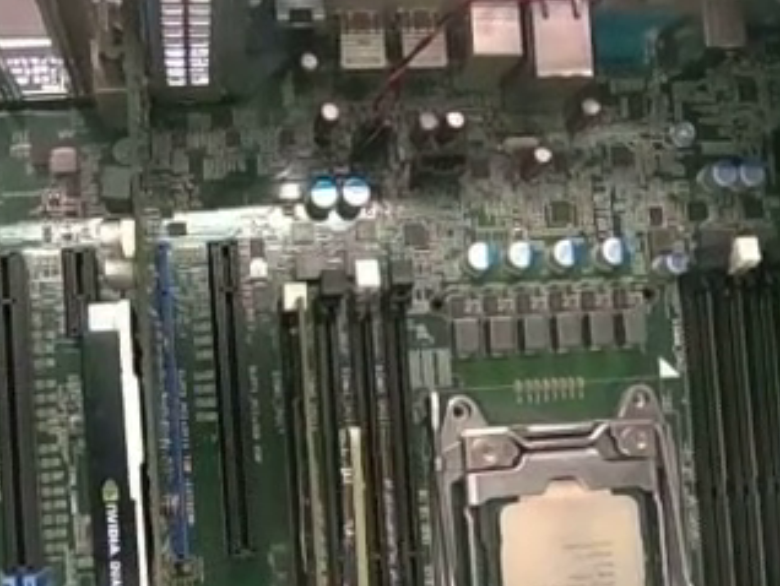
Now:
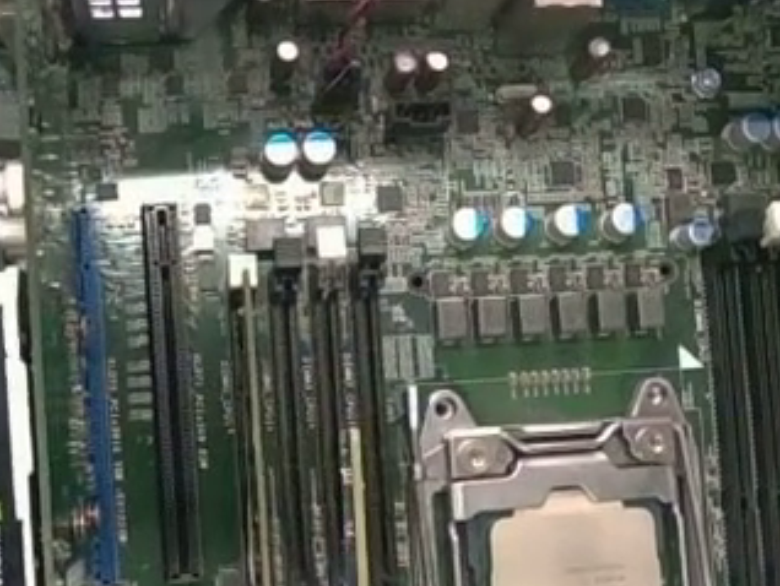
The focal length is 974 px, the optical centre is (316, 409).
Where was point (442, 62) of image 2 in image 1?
[459, 120]
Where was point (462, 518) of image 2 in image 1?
[475, 503]
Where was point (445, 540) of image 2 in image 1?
[461, 522]
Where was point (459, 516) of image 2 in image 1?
[473, 501]
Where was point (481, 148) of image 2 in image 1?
[491, 190]
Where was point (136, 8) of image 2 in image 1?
[205, 78]
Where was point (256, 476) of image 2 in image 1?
[306, 468]
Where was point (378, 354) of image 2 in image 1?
[406, 366]
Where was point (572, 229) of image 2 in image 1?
[568, 259]
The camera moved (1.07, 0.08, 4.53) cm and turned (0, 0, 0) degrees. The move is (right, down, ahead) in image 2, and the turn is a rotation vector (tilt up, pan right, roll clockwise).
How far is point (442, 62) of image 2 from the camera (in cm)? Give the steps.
Match in image 1: (459, 120)
Lens distortion: small
Corrected for the turn = (459, 120) rotated by (0, 0, 0) degrees = (459, 120)
Shift in y = 120 - 62 = 58 px
Pixels from centre = 120 - 409 = -289 px
Depth = (focal length * move down - pixels from centre * move ahead) / shift = (974 * 0.08 - (-289) * 4.53) / 58 = (77.92 - (-1309.17)) / 58 = 1387.09 / 58 = 23.9 cm
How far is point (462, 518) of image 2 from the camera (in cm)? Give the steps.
Match in image 1: (475, 503)
Lens distortion: small
Corrected for the turn = (475, 503) rotated by (0, 0, 0) degrees = (475, 503)
Shift in y = 503 - 518 = -15 px
Pixels from centre = 503 - 409 = 94 px
Depth = (focal length * move down - pixels from centre * move ahead) / shift = (974 * 0.08 - 94 * 4.53) / (-15) = (77.92 - 425.82) / (-15) = -347.9 / (-15) = 23.2 cm
